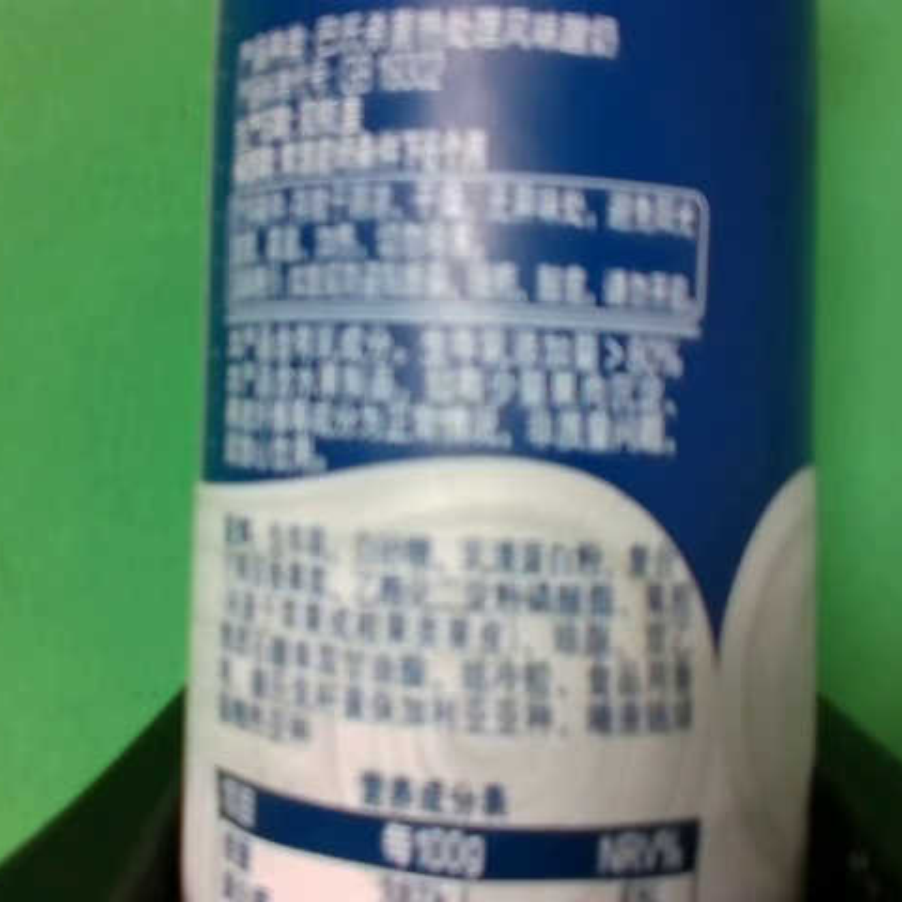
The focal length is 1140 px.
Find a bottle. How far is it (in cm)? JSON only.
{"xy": [510, 451], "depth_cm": 7.3}
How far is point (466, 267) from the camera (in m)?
0.07
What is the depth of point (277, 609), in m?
0.08
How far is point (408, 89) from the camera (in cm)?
7.5
